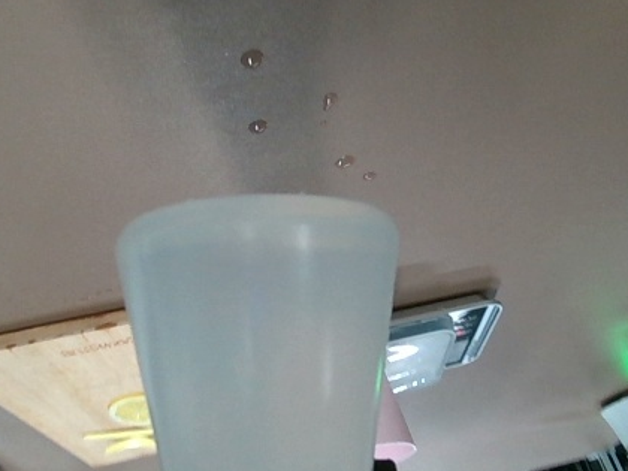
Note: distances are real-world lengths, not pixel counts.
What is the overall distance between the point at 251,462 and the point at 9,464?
27.02 inches

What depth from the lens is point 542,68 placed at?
346 mm

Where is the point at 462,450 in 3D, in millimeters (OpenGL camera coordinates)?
(309, -448, -1170)

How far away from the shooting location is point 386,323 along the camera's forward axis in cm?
13.6

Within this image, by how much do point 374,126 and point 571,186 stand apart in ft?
0.644

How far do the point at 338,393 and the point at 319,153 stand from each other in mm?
253

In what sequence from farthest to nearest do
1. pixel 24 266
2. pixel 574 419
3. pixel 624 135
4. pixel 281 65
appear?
pixel 574 419 > pixel 624 135 > pixel 24 266 > pixel 281 65

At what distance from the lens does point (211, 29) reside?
280mm

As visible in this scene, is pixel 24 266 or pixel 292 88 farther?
pixel 24 266

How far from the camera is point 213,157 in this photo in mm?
347

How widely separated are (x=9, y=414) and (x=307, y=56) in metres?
0.473

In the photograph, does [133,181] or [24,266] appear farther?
[24,266]

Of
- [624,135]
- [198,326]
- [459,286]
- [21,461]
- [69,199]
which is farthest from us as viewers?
[21,461]

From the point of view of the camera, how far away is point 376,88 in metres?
0.330

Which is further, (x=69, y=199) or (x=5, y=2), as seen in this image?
(x=69, y=199)

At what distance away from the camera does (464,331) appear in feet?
1.906

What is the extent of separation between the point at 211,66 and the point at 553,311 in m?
0.518

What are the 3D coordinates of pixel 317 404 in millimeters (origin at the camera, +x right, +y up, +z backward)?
(1, -36, -123)

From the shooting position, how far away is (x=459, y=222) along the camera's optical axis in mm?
460

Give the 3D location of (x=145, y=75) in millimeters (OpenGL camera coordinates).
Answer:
(-83, 79, -292)

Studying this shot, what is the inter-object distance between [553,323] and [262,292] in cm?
65.2

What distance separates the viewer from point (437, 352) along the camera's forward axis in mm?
575

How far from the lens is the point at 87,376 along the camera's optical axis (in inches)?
19.69
